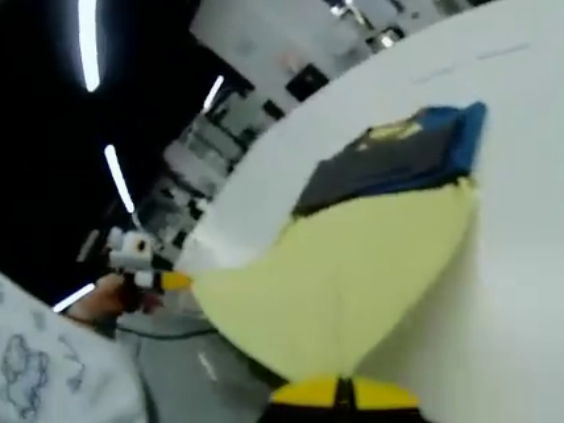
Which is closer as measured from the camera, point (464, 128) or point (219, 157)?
point (464, 128)

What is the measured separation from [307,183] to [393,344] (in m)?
0.360

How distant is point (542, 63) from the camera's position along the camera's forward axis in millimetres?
227

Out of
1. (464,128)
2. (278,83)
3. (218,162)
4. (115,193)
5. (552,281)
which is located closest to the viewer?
(552,281)

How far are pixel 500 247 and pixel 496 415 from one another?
5.14 inches

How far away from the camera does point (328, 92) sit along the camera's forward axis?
1.223 m

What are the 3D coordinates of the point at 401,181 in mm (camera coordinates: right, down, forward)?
(135, -37, 295)

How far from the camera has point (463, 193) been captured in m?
0.219

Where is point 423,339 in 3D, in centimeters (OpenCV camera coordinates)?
(10.6, 9.8, 17.5)

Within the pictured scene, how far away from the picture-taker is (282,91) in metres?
3.192

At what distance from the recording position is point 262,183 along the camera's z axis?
0.964 m

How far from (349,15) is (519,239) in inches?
113.08

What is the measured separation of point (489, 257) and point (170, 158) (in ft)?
20.423

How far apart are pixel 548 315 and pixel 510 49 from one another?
492 millimetres

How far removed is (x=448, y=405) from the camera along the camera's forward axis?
0.124m

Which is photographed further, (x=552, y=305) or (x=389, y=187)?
(x=389, y=187)

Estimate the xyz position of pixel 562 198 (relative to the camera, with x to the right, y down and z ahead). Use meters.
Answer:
(0.217, -0.021, 0.135)

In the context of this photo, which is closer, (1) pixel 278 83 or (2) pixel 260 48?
(2) pixel 260 48

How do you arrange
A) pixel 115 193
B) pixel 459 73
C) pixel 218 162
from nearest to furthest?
pixel 459 73
pixel 115 193
pixel 218 162

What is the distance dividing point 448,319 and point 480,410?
3.04 inches

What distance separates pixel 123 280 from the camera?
16.73 inches

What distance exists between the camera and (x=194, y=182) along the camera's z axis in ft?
19.256

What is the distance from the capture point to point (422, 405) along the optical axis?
13.9cm
